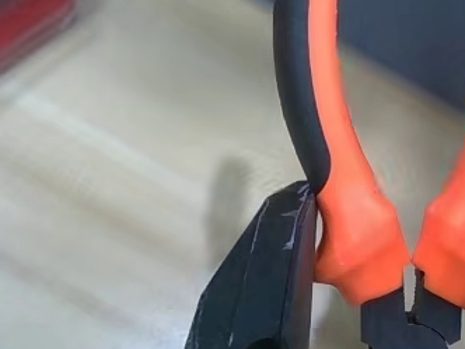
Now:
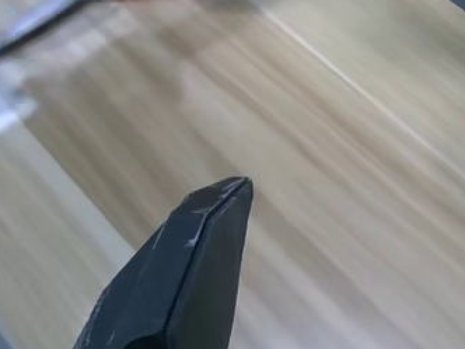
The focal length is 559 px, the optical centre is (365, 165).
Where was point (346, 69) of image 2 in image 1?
[142, 159]
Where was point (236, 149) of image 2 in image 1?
out of view
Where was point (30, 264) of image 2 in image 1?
out of view
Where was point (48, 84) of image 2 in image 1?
out of view
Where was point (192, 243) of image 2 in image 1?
on the gripper
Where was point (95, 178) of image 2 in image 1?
out of view
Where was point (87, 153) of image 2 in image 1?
out of view
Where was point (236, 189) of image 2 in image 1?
on the gripper
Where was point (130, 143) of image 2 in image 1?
out of view
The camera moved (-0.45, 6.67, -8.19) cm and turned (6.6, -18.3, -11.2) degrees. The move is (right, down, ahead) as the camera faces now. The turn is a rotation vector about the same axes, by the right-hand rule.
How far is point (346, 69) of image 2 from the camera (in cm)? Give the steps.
Same point in image 1: (142, 159)
Lens distortion: small
Without the rotation = (142, 159) rotated by (-6.6, 18.3, 11.2) degrees = (329, 198)
Disparity in y = 198 − 69 = 129 px
Pixels from centre = 198 − 165 = 33 px
Depth = (focal length × move down − pixels from centre × move ahead) ÷ disparity = (559 × 6.67 − 33 × (-8.19)) ÷ 129 = (3728.53 − (-270.27)) ÷ 129 = 3998.8 ÷ 129 = 31.0 cm
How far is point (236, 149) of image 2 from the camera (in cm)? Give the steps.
Same point in image 1: out of view, so can't triangulate
Estimated depth ≈ 26.8 cm
